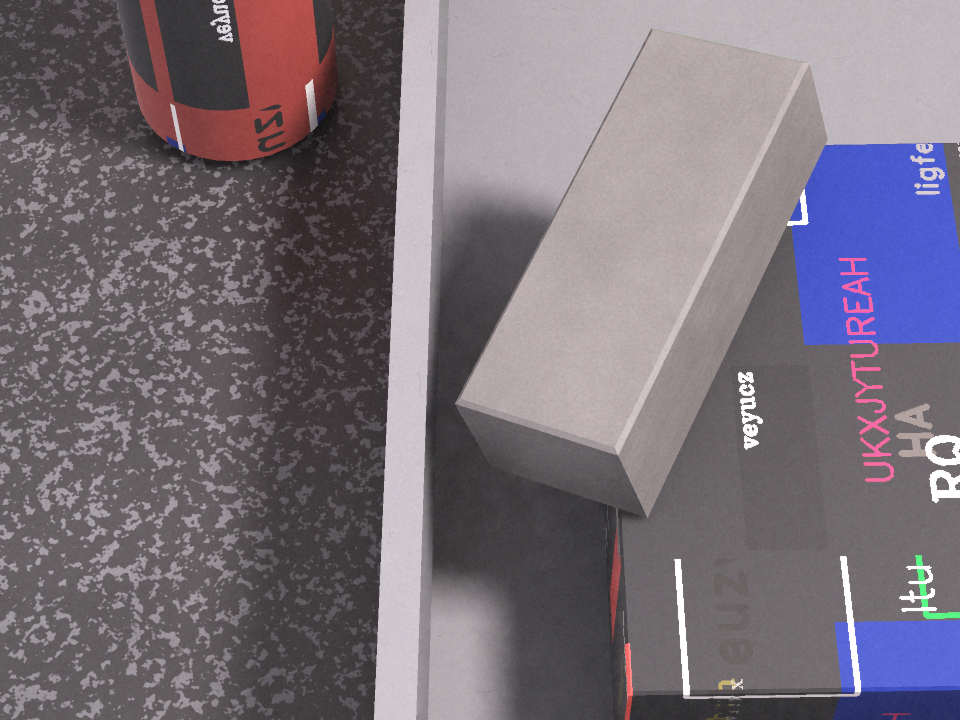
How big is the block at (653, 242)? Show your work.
True span ≈ 12.7 cm
Edge pixels: (540, 482), (746, 49)
Apparent span = sqrt((746 - 540)^2 + (482 - 49)^2) = 480 px
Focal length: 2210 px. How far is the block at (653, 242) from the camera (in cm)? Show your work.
Distance = focal length * true span / apparent span = 2210 * 12.7 / 480 = 58.5 cm
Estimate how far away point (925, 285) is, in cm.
60.2
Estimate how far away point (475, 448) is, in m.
0.644
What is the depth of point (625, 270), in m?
0.560
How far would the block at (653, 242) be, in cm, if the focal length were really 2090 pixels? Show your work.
Distance = focal length * true span / apparent span = 2090 * 12.7 / 480 = 55.3 cm
